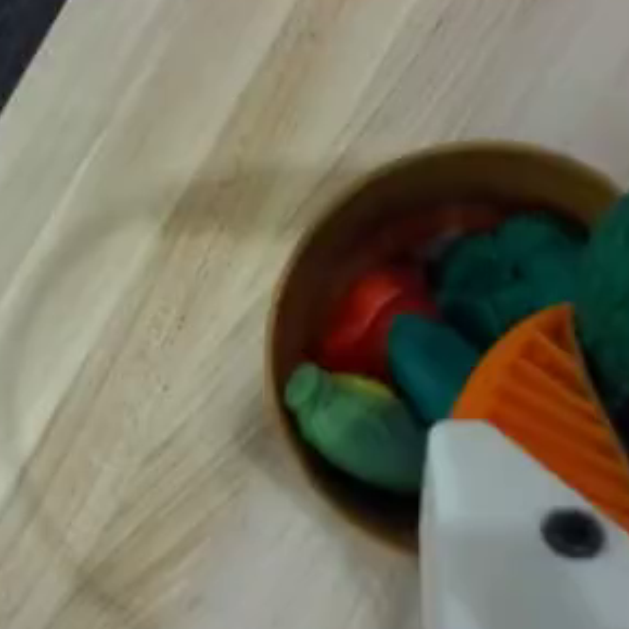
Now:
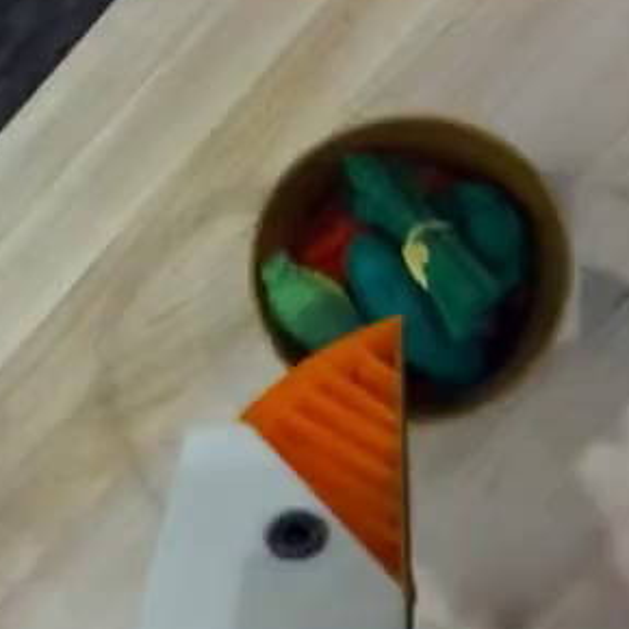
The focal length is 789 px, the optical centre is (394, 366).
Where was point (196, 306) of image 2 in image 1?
[197, 428]
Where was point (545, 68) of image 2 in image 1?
[564, 53]
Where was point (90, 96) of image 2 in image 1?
[15, 196]
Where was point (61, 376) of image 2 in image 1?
[49, 547]
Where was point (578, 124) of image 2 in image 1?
[618, 113]
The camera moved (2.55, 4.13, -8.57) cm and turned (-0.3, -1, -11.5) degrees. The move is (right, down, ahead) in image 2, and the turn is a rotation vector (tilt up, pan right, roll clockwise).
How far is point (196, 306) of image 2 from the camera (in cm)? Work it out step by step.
Same point in image 1: (197, 428)
Lens distortion: small
With the camera's turn undone = (197, 428) rotated by (0.3, 1, 11.5) degrees = (204, 385)
Shift in y = 385 - 306 = 79 px
Pixels from centre = 385 - 366 = 19 px
Depth = (focal length * move down - pixels from centre * move ahead) / shift = (789 * 4.13 - 19 * (-8.57)) / 79 = (3258.57 - (-162.83)) / 79 = 3421.4 / 79 = 43.3 cm
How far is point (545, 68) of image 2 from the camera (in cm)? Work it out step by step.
Same point in image 1: (564, 53)
Lens distortion: small
With the camera's turn undone = (564, 53) rotated by (0.3, 1, 11.5) degrees = (639, 89)
Shift in x = 639 - 545 = 94 px
Pixels from centre = 639 - 394 = 245 px
Depth = (focal length * move right - pixels from centre * move ahead) / shift = (789 * 2.55 - 245 * (-8.57)) / 94 = (2011.95 - (-2099.65)) / 94 = 4111.6 / 94 = 43.7 cm
